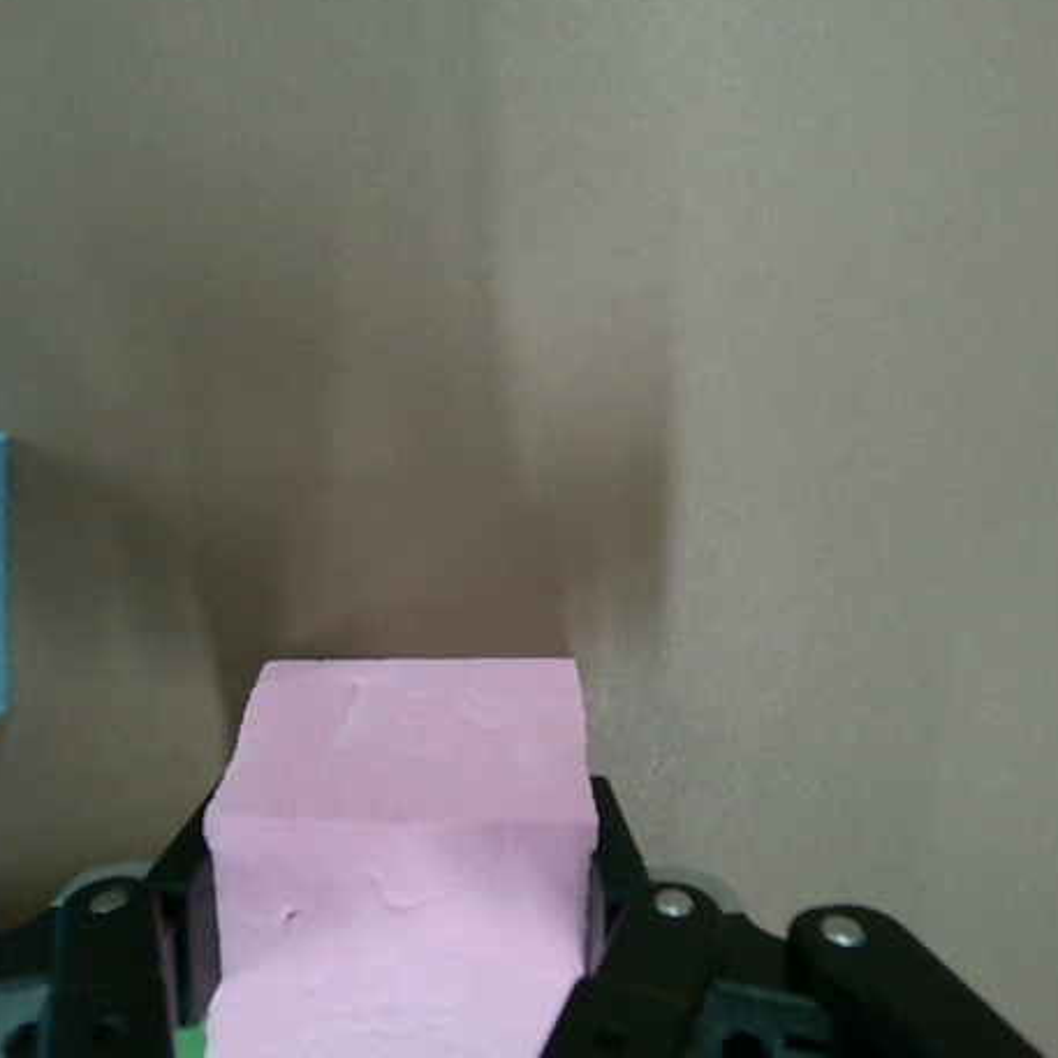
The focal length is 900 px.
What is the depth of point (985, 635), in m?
0.177
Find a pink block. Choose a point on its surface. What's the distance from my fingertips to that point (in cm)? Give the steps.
Where the fingertips would meet: at (414, 851), depth ≈ 16.4 cm
Pink block: at (403, 816), depth ≈ 12.9 cm
Ahead = object depth - fingertip depth = 12.9 - 16.4 = -3.5 cm
Right of the fingertips ≈ 0.1 cm
Down from the fingertips ≈ -1.9 cm
Total distance = sqrt(ahead^2 + right^2 + down^2) = sqrt((-3.5)^2 + 0.1^2 + (-1.9)^2) = 4.0 cm
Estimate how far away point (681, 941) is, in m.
0.106
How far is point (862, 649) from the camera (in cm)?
17.8
